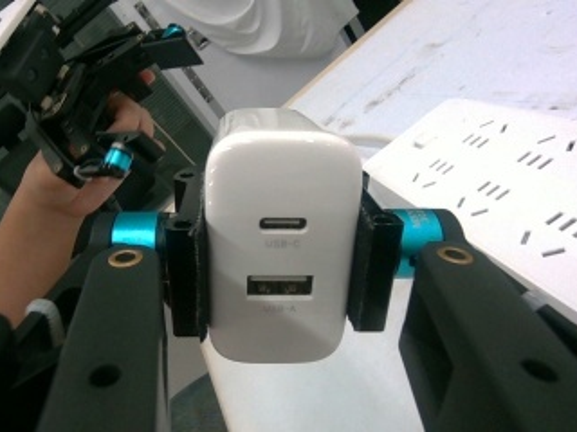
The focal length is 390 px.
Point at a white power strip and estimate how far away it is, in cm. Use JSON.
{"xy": [507, 166], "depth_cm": 20.9}
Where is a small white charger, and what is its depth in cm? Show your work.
Location: (282, 170)
Opposite edges: (208, 235), (354, 235)
Span in pixels = 354 - 208 = 146 px
Physical span ~ 3.2 cm
Distance = focal length * physical span / span in pixels = 390 * 3.2 / 146 = 8.5 cm
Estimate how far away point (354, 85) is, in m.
0.500
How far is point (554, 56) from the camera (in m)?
0.295
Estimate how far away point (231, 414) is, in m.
0.245
